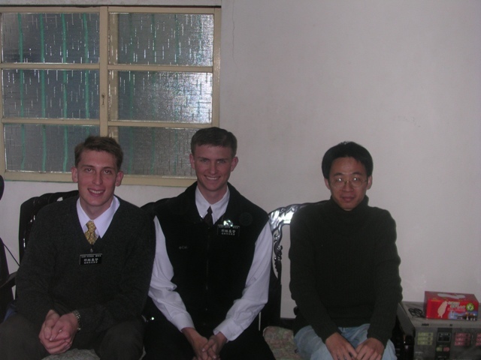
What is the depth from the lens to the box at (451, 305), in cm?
268.0
